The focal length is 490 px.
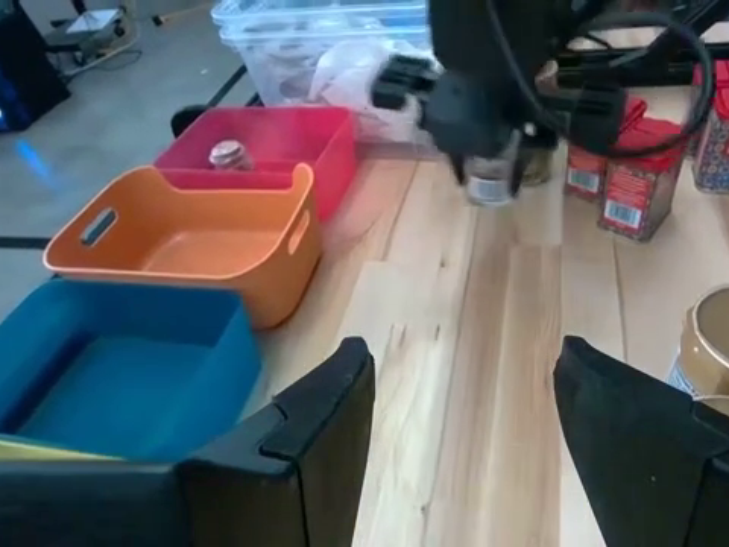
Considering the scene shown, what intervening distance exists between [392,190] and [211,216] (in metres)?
0.187

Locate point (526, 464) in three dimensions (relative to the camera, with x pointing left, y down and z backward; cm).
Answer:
(-10.1, 11.9, -29.6)

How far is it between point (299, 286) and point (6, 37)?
3749mm

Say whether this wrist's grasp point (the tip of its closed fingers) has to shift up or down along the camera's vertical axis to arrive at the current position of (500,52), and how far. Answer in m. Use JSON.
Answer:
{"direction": "up", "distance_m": 0.133}

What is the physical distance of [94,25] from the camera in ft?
12.899

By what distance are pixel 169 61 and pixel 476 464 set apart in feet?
13.261

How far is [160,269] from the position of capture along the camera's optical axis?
50.4 cm

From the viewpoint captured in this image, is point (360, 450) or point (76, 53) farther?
point (76, 53)

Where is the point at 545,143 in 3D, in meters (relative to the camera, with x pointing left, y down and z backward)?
(-0.127, -0.091, -0.333)

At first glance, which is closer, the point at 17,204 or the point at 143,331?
the point at 143,331

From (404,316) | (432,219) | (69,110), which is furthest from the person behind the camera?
(69,110)

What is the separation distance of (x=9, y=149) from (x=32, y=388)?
3310mm

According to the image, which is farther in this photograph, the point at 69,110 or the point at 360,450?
the point at 69,110

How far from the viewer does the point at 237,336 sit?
0.358 m

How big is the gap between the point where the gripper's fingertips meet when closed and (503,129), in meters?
0.218

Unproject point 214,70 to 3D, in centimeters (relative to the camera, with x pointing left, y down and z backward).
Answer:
(99.2, -136.1, -342.8)

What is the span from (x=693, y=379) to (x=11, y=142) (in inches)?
149.75

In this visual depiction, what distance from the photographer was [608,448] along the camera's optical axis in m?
0.077

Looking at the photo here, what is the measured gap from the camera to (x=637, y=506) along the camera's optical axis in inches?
2.70

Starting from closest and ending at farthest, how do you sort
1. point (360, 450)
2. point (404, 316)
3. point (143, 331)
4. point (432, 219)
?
point (360, 450) < point (404, 316) < point (143, 331) < point (432, 219)

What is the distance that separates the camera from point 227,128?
0.613 metres

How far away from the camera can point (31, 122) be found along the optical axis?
3.348m

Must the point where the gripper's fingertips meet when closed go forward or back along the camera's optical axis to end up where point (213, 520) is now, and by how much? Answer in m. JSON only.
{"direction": "back", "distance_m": 0.067}

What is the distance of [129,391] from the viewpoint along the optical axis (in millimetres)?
407

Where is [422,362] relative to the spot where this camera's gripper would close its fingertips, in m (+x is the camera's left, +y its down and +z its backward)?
(-0.023, 0.047, -0.260)

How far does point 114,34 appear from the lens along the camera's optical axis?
157.25 inches

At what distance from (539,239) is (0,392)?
44.4 cm
